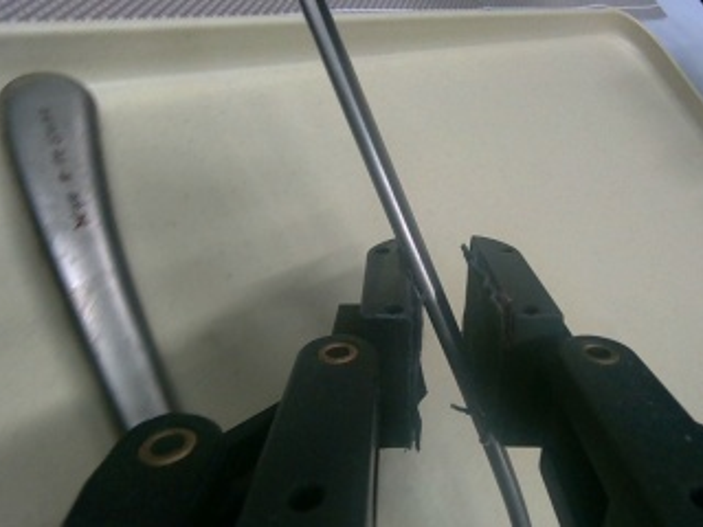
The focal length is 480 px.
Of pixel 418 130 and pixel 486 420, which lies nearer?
pixel 486 420

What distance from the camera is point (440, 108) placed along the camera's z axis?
0.563ft

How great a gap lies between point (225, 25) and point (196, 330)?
82 mm

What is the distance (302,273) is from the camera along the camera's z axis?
120mm

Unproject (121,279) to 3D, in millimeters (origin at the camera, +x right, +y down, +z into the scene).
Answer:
(-46, 3, 101)

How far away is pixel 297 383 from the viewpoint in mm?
66

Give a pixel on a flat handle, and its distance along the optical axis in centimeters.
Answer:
(71, 220), 10.1 centimeters

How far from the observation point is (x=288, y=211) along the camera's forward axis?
126 millimetres

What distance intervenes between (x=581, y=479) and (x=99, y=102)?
0.408 feet

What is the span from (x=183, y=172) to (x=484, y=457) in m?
0.103

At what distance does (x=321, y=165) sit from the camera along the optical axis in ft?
0.449

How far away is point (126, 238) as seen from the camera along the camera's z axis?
4.17 inches

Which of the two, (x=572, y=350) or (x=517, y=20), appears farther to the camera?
(x=517, y=20)

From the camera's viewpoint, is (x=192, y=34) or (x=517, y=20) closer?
(x=192, y=34)

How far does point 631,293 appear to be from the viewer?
0.579ft

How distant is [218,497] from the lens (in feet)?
0.187

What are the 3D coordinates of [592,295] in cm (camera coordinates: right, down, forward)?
(8.7, 1.2, 16.6)

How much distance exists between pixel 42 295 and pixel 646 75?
324mm
